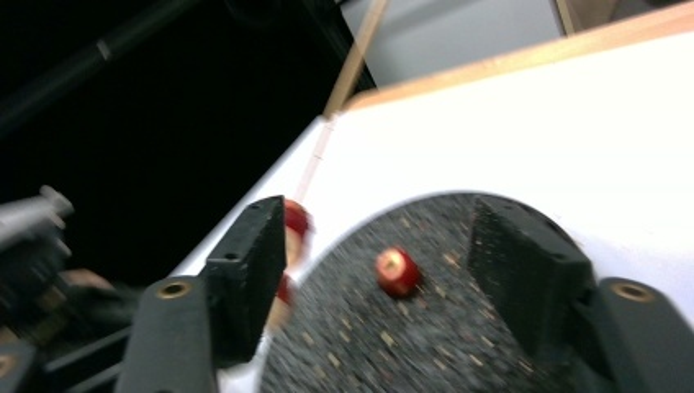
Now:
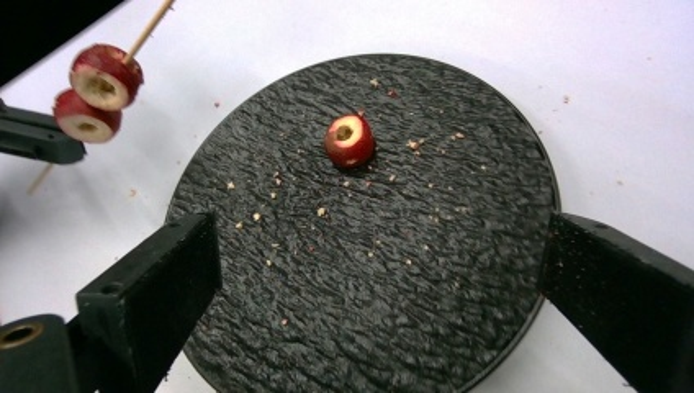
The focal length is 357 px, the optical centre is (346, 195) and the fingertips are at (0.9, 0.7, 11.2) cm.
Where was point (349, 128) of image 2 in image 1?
[394, 262]
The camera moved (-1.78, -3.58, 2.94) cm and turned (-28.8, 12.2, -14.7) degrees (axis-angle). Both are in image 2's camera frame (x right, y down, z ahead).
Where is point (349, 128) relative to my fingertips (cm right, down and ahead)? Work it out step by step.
Match in image 1: (394, 262)
Lens distortion: small
With the camera's turn undone = (394, 262) rotated by (28.8, -12.2, 14.7) degrees = (322, 80)
Shift in y = 80 - 128 = -48 px
Pixels from centre = 80 - 195 = -115 px
Depth = (focal length * move down - pixels from centre * move ahead) / shift = (357 * (-3.58) - (-115) * 2.94) / (-48) = (-1278.06 - (-338.1)) / (-48) = -939.96 / (-48) = 19.6 cm
Right of the camera = (x - centre x) * depth / focal length = (349 - 346) * 19.6 / 357 = 0.2 cm
Down from the camera = (y - centre y) * depth / focal length = (128 - 195) * 19.6 / 357 = -3.7 cm
From the fingertips = (right, down, depth) - fingertips = (0.2, -3.7, 19.6) - (0.9, 0.7, 11.2) = (-0.7, -4.4, 8.4) cm
Would the fingertips close on that exact spot? no
